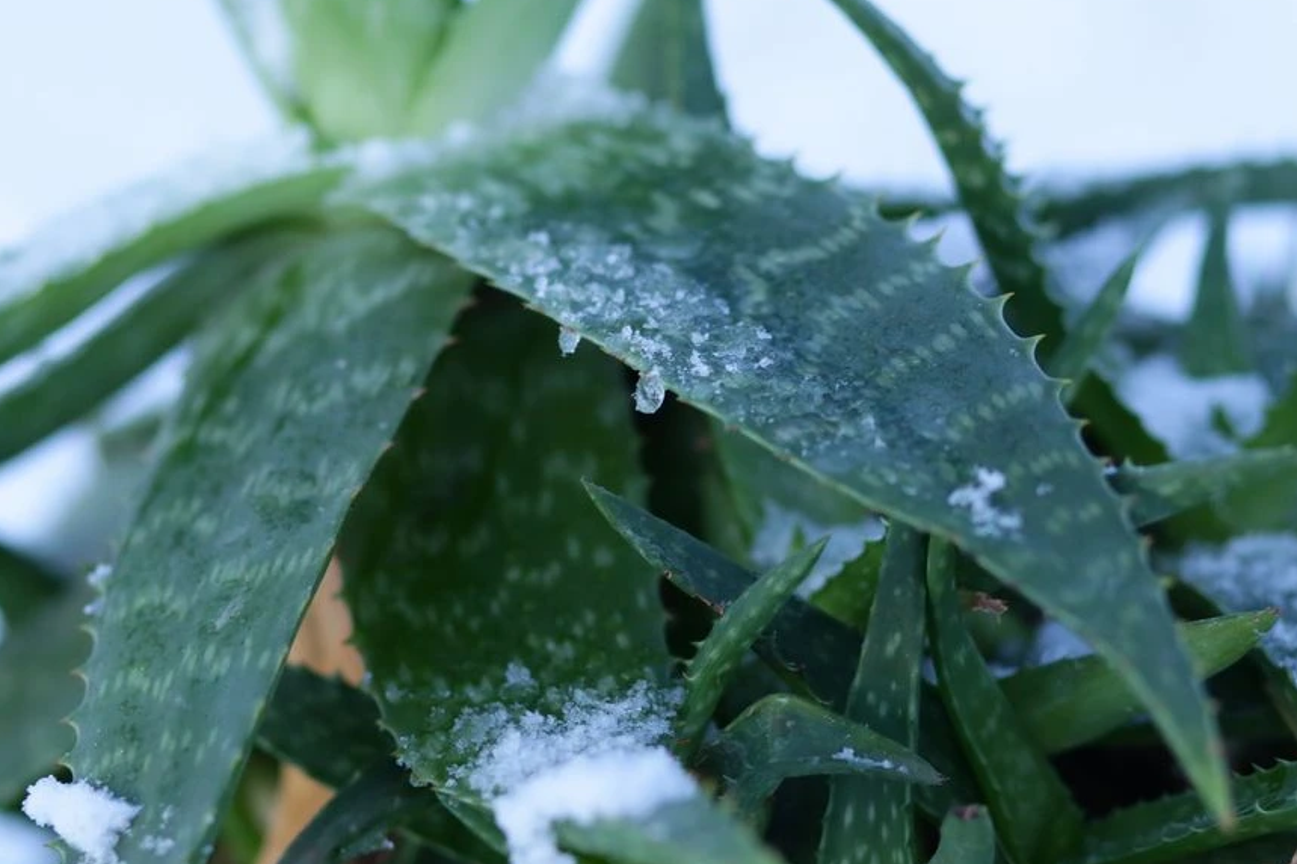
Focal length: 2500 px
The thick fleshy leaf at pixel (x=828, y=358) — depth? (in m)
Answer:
0.411
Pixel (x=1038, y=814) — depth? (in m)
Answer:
0.444
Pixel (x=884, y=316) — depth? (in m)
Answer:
0.420
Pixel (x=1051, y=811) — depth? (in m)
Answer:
0.446
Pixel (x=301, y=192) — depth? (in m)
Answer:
0.544
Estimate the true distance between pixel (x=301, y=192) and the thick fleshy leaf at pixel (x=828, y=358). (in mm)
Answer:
173
